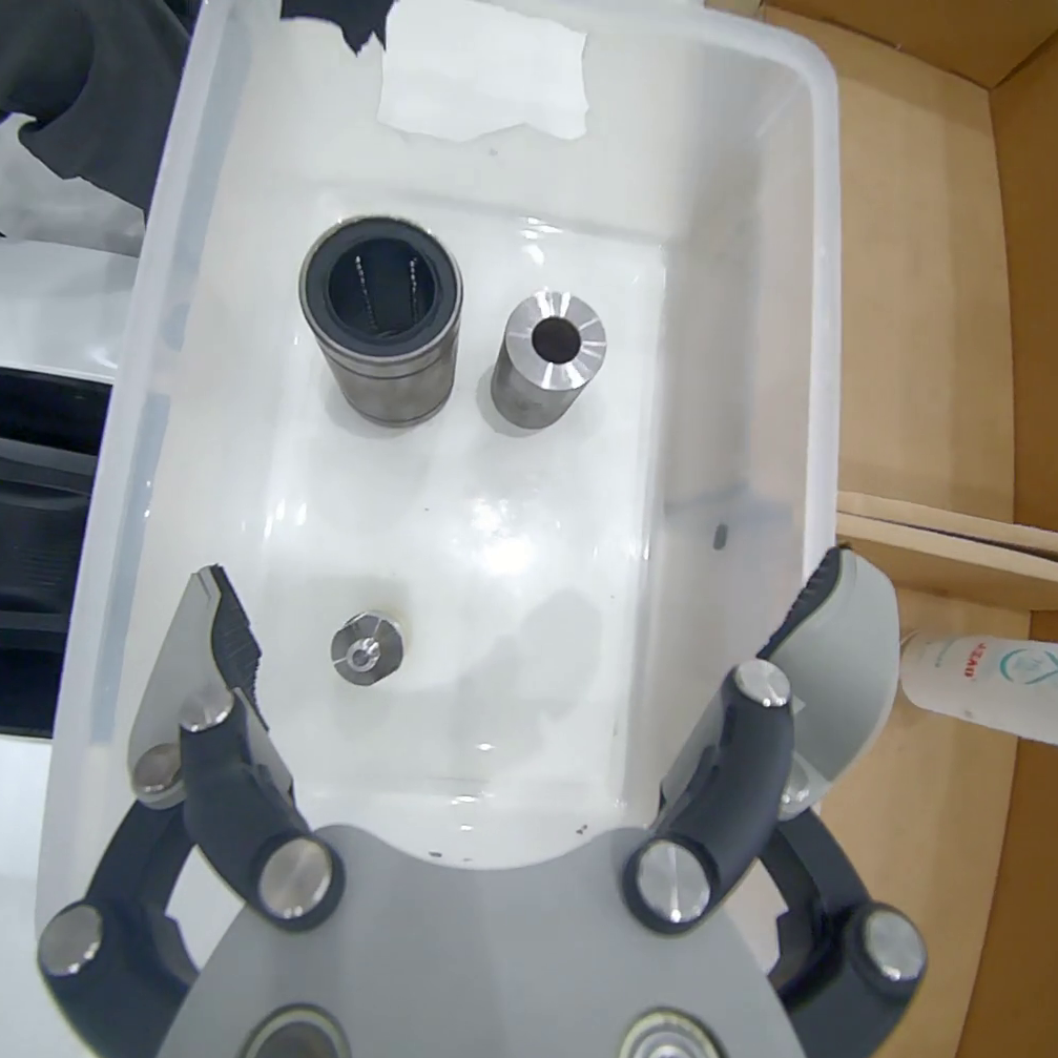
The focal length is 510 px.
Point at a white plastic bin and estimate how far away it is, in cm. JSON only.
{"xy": [578, 579], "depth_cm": 23.3}
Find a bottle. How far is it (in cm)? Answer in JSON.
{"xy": [1021, 676], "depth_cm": 18.3}
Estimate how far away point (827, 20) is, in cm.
26.8
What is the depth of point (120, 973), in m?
0.061
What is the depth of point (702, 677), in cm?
19.0
